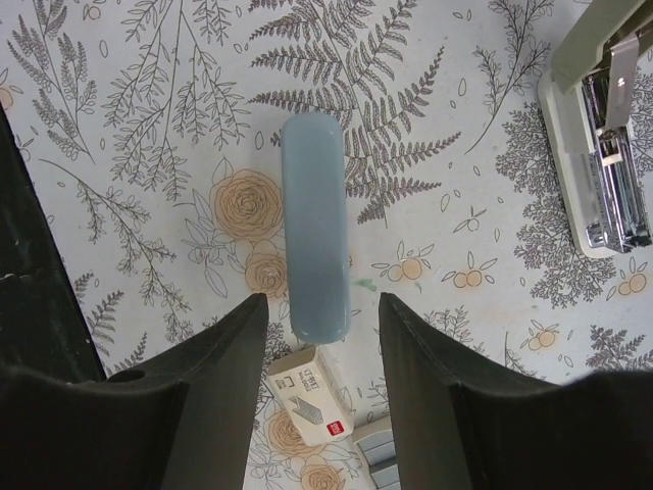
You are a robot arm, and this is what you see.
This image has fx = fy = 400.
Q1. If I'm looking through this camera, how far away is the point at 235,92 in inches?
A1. It's 8.1 inches away.

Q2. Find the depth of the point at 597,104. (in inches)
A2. Its depth is about 7.0 inches.

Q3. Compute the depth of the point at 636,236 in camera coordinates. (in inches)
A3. The camera is 7.6 inches from the point at 636,236.

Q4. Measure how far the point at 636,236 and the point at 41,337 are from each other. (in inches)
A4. Around 13.2 inches, point to point.

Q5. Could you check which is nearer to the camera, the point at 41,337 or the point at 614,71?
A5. Looks like the point at 614,71.

